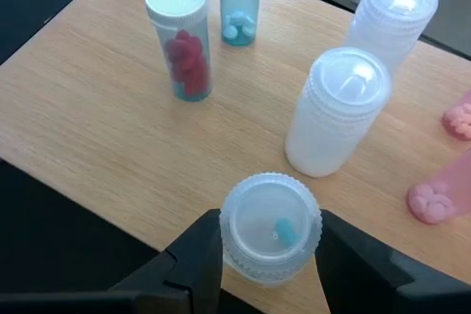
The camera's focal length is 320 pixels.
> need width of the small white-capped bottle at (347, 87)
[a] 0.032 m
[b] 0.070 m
a
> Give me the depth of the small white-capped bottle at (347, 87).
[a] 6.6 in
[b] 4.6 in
b
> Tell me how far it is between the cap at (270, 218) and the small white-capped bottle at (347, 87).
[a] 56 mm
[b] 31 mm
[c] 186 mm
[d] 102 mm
a
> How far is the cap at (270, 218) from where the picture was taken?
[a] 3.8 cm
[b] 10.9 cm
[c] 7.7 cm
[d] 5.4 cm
b
